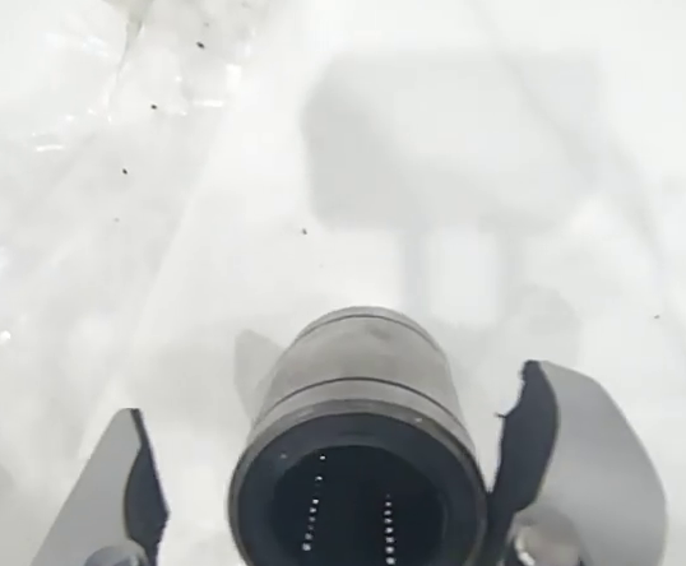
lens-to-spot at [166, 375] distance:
185 mm
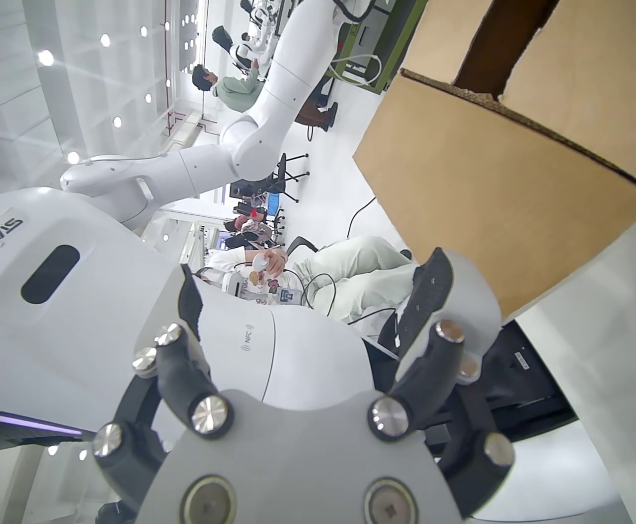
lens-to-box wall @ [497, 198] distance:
156 mm
